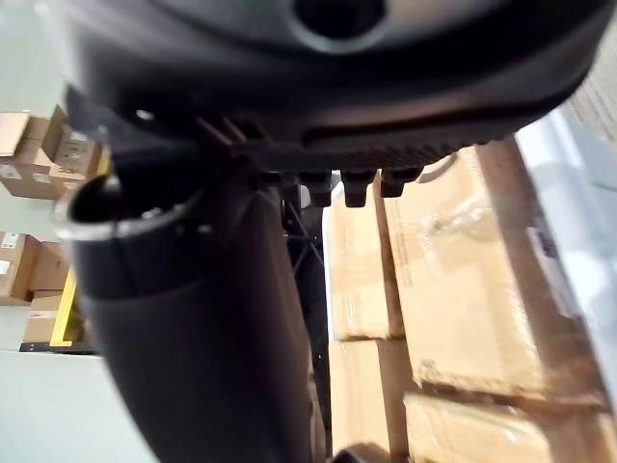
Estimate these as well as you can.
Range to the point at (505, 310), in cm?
19.7 centimeters.
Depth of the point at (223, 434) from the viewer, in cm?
6.1 centimeters.
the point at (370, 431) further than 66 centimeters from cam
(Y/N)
N.
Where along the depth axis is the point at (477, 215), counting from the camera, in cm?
22.5 centimeters.
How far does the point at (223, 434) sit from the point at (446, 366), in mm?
222 millimeters.
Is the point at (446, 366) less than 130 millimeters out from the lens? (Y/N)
N.
